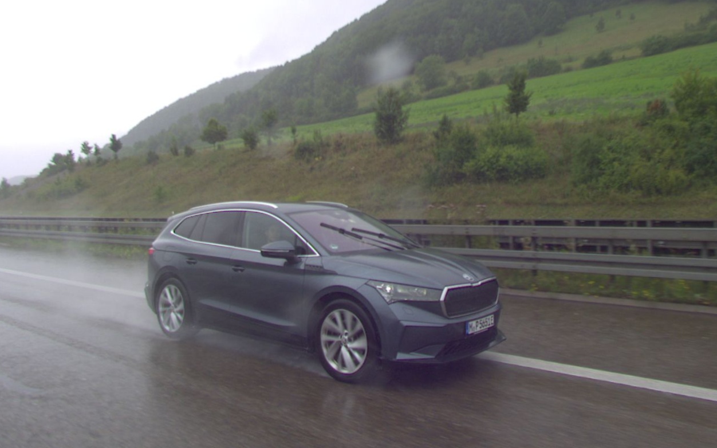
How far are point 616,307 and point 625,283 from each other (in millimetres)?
432

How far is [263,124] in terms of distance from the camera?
70.4 m

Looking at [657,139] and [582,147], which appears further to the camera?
[582,147]

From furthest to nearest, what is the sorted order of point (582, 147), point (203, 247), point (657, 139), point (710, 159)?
1. point (582, 147)
2. point (657, 139)
3. point (710, 159)
4. point (203, 247)

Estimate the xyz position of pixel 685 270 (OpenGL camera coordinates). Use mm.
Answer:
(4748, -649, -8385)

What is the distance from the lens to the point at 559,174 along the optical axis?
3588 cm

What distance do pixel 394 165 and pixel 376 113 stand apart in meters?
7.35

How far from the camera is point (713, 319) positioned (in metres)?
8.10

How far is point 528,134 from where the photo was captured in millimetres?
38970

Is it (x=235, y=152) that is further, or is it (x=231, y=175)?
(x=235, y=152)

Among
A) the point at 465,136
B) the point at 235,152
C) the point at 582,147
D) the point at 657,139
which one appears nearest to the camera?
the point at 657,139

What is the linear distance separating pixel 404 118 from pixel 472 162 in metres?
15.5

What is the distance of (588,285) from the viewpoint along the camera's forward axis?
372 inches

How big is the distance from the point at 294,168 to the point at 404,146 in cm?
1243

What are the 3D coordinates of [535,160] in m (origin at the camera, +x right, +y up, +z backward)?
(11.19, 3.93, -36.10)

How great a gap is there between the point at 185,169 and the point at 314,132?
27277 millimetres

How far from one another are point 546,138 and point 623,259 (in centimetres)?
3557

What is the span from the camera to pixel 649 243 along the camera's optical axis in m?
10.2

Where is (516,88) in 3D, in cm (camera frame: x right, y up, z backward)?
(1227, 1021, -4409)

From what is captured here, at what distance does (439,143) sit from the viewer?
43.2 meters

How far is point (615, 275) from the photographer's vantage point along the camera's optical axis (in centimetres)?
935

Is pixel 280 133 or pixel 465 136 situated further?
pixel 280 133

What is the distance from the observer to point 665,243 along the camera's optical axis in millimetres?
10442
